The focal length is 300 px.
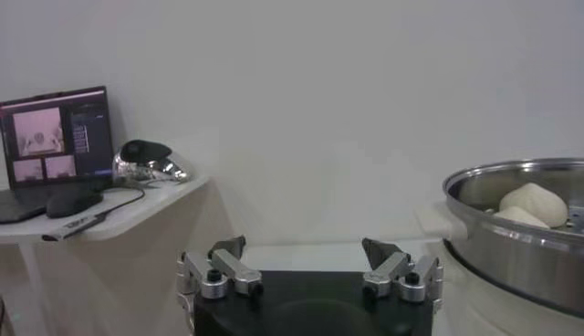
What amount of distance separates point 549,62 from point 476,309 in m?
0.552

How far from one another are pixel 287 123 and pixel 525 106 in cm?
51.0

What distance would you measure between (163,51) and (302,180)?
1.539 feet

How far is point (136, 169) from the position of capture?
703 mm

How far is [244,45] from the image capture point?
0.703 m

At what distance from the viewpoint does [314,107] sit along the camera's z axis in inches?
27.59

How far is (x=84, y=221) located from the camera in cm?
48.2

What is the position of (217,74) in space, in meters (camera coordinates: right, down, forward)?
(-0.184, -0.230, 0.727)

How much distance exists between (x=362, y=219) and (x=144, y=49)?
0.688 metres

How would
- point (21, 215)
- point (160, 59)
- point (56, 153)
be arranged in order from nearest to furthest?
point (21, 215)
point (160, 59)
point (56, 153)

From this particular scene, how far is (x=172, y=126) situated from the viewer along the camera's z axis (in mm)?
773

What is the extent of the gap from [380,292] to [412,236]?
61.5 cm

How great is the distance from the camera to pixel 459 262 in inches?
13.65

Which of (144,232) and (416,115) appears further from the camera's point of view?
(144,232)

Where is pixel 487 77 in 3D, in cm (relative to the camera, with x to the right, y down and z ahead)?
(41.0, -19.4, 62.7)

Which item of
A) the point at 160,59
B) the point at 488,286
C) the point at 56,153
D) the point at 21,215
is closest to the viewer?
the point at 488,286

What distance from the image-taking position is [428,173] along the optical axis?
0.683 m

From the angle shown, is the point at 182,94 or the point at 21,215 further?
the point at 182,94

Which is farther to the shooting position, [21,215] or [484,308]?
[21,215]

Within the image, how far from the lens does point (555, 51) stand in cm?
59.7

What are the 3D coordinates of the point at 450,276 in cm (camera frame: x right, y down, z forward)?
(18.8, 12.8, 35.7)

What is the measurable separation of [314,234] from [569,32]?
2.219ft

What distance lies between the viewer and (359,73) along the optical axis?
0.670 m
